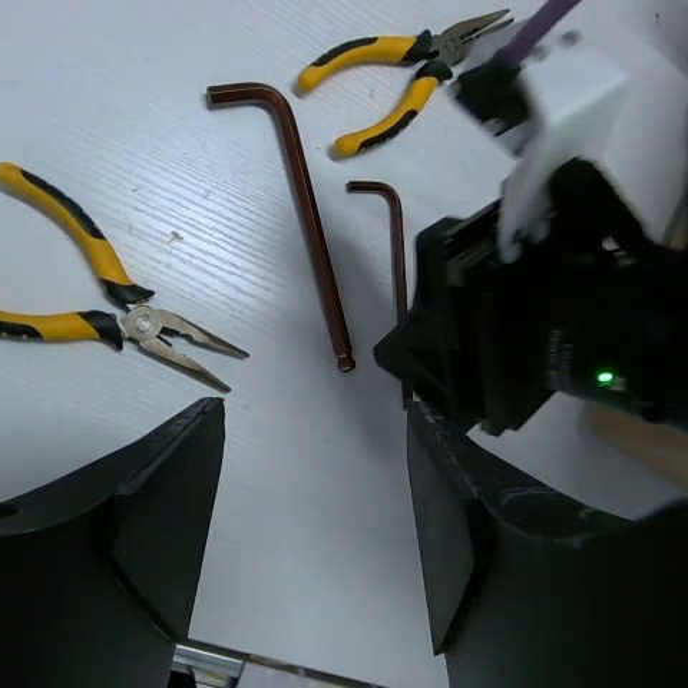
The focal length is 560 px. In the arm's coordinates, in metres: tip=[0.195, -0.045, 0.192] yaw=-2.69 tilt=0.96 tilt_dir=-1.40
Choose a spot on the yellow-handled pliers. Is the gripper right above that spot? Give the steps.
Yellow-handled pliers: pixel (145, 323)
Going straight down, the gripper lands at: (207, 386)
Gap right in the image ≈ -0.034 m
Gap up in the image ≈ 0.034 m
Image right, in the arm's axes = (cos(yaw), sin(yaw)) = (cos(-2.69), sin(-2.69)) = (-0.900, -0.436)
Image up, in the arm's axes = (-sin(yaw), cos(yaw)) = (0.436, -0.900)
Move = gap right × image right + gap up × image up = -0.034 × (-0.900, -0.436) + 0.034 × (0.436, -0.900) = (0.045, -0.016) m
New position = tip + move = (0.195, -0.045) + (0.045, -0.016) = (0.240, -0.061) m
Distance to move = √(0.045² + (-0.016)²) = 0.048 m
Lined up (within 0.02 m)? 0.048 ≥ 0.02, so no
